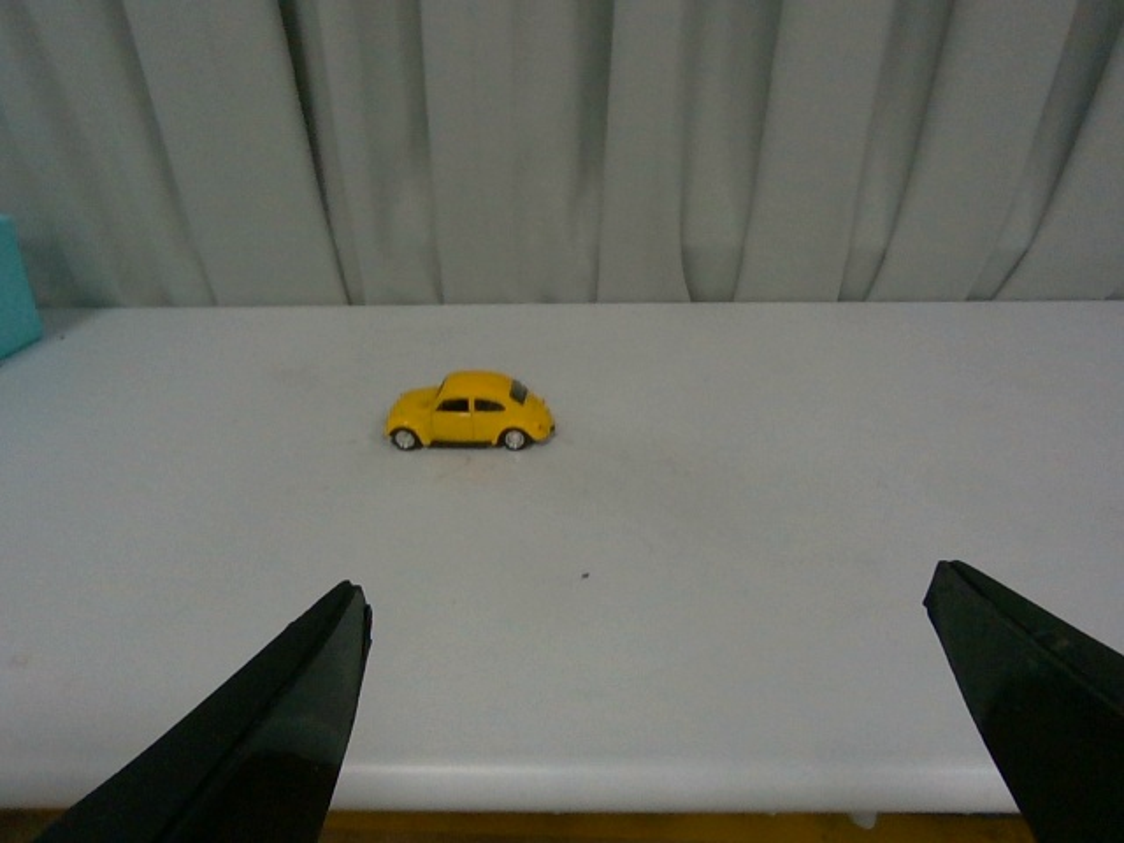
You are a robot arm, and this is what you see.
How wide should I open the fingers to get around the toy seen at x=478, y=408? I need it in centimeters. Return JSON. -> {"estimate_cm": 4.9}
real length of the toy seen at x=478, y=408? I need it in centimeters. Return JSON. -> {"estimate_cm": 10.8}
Guess how far the toy seen at x=478, y=408 is from the lens. I need it in centimeters. Return JSON. -> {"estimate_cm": 46.4}
